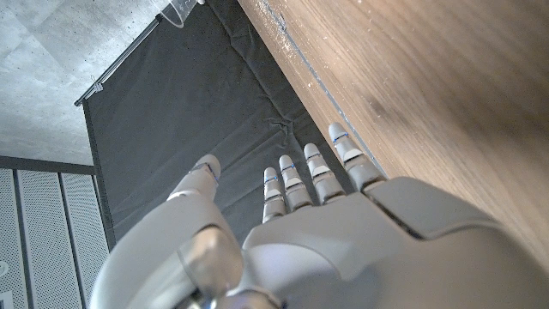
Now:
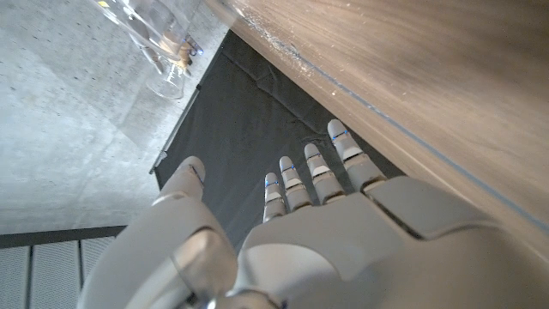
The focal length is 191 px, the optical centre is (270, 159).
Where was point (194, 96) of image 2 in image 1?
[151, 27]
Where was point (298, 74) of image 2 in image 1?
[279, 49]
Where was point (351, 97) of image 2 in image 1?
[325, 96]
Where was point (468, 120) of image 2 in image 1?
[424, 162]
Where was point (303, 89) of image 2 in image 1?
[279, 66]
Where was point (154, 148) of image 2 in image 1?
[86, 75]
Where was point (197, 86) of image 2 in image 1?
[158, 16]
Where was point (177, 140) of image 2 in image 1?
[120, 75]
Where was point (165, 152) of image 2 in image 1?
[100, 84]
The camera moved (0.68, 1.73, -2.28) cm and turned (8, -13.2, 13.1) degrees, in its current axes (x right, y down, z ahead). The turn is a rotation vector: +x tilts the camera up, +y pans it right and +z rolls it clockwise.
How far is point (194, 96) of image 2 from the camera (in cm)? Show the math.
Match in image 1: (151, 27)
Lens distortion: small, but non-square pixels can throw off triangulation
Depth ≈ 111.5 cm
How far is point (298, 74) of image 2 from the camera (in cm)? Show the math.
Match in image 1: (279, 49)
Lens distortion: small, but non-square pixels can throw off triangulation
Depth ≈ 52.4 cm
